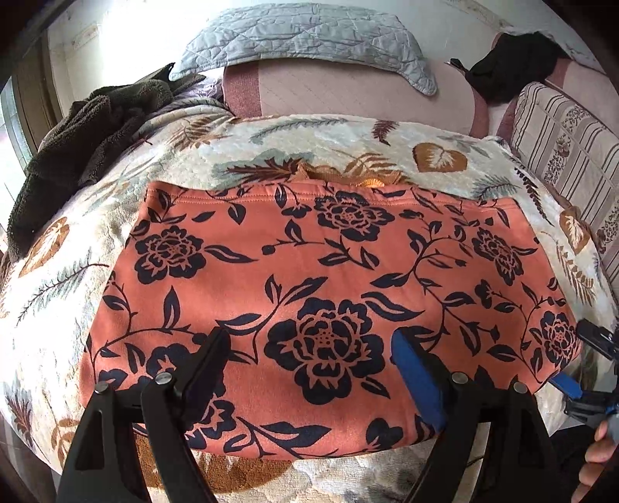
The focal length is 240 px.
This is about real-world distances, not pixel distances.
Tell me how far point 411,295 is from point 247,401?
131 mm

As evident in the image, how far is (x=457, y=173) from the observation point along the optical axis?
1.134ft

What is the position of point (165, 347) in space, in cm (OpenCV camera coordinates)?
(-9.5, 5.4, 13.1)

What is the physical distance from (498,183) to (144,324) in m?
0.578

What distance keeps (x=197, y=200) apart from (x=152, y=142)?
1.064ft

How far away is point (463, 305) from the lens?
0.155 m

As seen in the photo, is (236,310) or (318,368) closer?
(318,368)

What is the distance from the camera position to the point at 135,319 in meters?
0.139

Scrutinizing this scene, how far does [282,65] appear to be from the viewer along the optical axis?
16.10 inches

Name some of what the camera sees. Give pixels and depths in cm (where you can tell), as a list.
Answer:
- striped cushion (560, 142)
- pink upholstered backrest (348, 96): 47.2 cm
- soft blanket (348, 142): 36.6 cm
- grey quilted pillow (302, 37)
- dark brown towel (77, 142)

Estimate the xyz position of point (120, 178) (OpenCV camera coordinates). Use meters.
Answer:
(-0.327, -0.152, 0.296)

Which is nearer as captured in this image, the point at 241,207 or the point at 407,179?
the point at 241,207

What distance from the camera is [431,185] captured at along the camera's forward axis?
0.312 meters

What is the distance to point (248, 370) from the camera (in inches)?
4.99

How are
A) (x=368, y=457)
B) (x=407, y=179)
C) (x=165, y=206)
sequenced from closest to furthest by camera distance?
(x=368, y=457) → (x=165, y=206) → (x=407, y=179)

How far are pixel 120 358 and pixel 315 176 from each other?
265 millimetres

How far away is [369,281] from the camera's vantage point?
170mm

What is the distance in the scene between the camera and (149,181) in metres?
0.281
